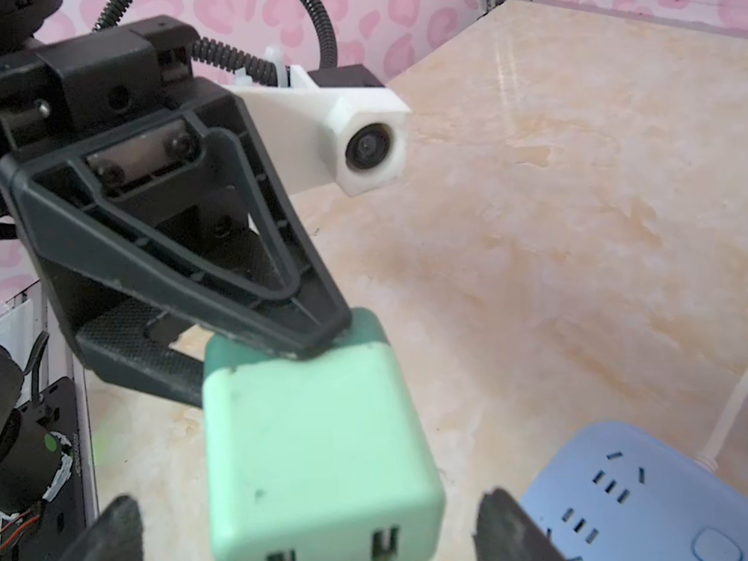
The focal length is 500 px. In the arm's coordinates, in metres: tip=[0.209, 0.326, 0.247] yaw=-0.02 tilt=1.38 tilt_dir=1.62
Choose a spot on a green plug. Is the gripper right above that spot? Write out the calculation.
Green plug: pixel (317, 460)
Spot straight below the gripper: (299, 523)
Offset right in the picture: about 0.008 m
Offset up in the picture: about 0.005 m
Picture right, in the arm's axes = (cos(yaw), sin(yaw)) = (cos(-0.02), sin(-0.02)) = (1.000, -0.020)
Picture up, in the arm's axes = (-sin(yaw), cos(yaw)) = (0.020, 1.000)
Move = offset right * picture right + offset up * picture up = 0.008 * (1.000, -0.020) + 0.005 * (0.020, 1.000) = (0.008, 0.005) m
Goal = tip + move = (0.209, 0.326) + (0.008, 0.005) = (0.217, 0.331) m
Distance to move = sqrt(0.008^2 + 0.005^2) = 0.009 m
Lined up (within 0.02 m)? 0.009 < 0.02, so yes
